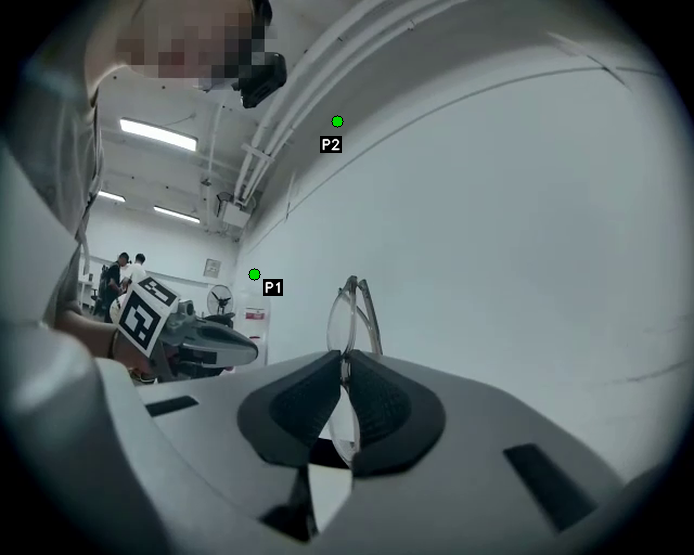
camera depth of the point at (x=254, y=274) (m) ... 2.12
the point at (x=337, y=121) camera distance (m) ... 1.25
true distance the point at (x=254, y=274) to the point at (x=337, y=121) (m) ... 2.11
